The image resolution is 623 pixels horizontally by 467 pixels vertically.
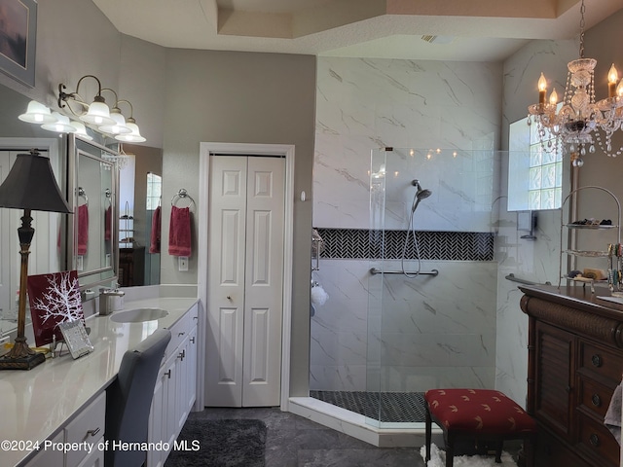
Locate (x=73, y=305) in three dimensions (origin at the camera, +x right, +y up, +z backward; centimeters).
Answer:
(-109, -33, -173)

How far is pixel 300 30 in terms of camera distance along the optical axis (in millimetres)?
2742

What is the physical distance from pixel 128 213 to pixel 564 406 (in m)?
2.91

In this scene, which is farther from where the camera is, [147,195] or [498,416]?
[147,195]

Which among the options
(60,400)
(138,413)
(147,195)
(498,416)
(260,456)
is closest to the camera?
(60,400)

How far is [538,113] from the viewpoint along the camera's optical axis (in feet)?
6.59

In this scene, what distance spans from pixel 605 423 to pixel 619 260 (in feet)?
2.53

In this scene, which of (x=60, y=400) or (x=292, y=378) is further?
(x=292, y=378)

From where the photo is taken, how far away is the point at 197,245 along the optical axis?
9.88ft

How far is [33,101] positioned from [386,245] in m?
2.58

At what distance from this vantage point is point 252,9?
2732 millimetres

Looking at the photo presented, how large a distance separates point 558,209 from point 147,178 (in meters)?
3.10

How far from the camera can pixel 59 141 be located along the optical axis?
1.96m

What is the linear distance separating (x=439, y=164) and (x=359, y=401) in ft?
7.03

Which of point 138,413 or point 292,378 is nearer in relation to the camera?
point 138,413

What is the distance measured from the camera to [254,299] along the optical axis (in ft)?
10.0

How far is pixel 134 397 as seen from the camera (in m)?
1.51

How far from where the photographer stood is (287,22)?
2.79m

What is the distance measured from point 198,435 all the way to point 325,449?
0.89 meters

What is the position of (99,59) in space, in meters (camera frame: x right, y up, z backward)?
(-1.39, 1.14, -2.47)

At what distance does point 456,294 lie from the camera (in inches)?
127

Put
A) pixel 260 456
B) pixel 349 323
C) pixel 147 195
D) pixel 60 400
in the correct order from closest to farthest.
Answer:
pixel 60 400 → pixel 260 456 → pixel 147 195 → pixel 349 323

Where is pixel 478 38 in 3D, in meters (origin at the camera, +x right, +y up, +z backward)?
(1.40, 1.64, -3.17)
